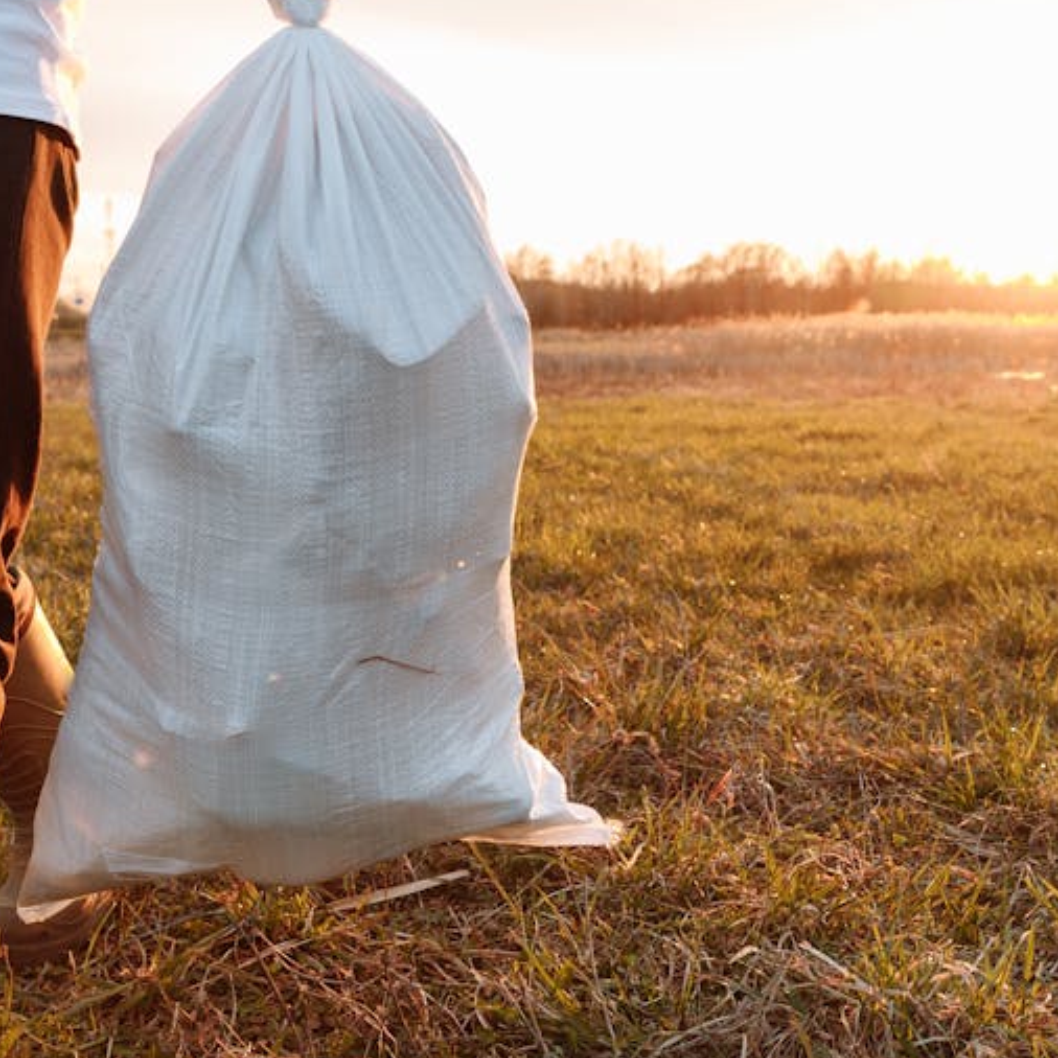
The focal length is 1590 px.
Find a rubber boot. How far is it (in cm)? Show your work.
Location: (24, 803)
Edge pixels: (30, 967), (34, 603)
Size in pixels = sqrt((34 - 30)^2 + (967 - 603)^2) = 364 px
True size ≈ 38.4 cm
Depth = focal length * true size / size in pixels = 1590 * 38.4 / 364 = 167.7 cm
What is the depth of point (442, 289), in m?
1.46
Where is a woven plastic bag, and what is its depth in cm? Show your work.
Location: (302, 507)
Edge pixels: (279, 877), (325, 32)
Size in pixels = sqrt((325 - 279)^2 + (877 - 32)^2) = 846 px
True size ≈ 76.7 cm
Depth = focal length * true size / size in pixels = 1590 * 76.7 / 846 = 144.2 cm
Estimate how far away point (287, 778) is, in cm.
142.3
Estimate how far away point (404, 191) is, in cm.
149.6
